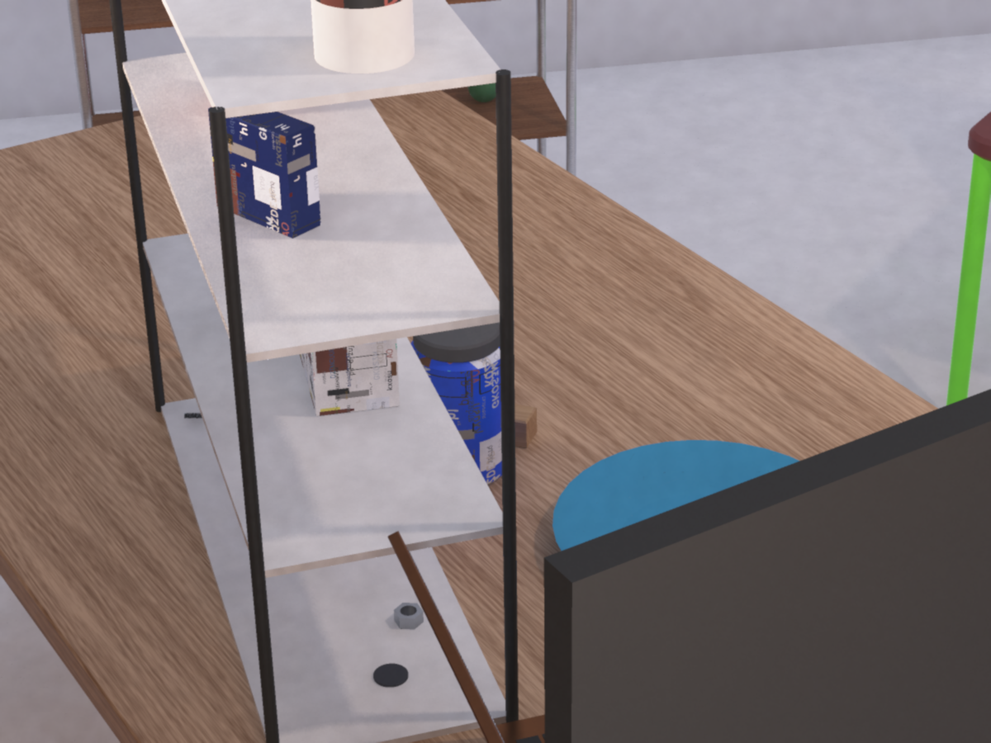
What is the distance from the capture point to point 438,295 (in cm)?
133.9

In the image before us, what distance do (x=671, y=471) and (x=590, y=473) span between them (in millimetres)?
71

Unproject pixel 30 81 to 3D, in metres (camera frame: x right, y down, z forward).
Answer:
(-0.875, -0.546, 3.961)

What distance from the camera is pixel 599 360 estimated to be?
1920mm

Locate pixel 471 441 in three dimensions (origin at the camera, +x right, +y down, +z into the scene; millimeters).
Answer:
(-19, 57, 1708)

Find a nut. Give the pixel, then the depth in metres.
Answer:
[408,616], 1.565 metres

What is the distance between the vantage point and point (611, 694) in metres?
0.850

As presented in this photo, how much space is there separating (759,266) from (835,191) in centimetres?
31.8

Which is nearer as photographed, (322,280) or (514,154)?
(322,280)

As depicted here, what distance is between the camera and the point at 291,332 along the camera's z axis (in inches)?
51.24

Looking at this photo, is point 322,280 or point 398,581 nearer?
point 322,280

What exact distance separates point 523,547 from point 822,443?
0.296 m

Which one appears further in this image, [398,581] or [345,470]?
[398,581]

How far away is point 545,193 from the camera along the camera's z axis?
2224 mm

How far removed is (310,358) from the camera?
59.41 inches

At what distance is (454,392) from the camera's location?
66.27 inches

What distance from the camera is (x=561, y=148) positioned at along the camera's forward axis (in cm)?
383.8

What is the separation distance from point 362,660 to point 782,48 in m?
2.896

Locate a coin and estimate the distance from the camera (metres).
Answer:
[391,675], 1.518 metres
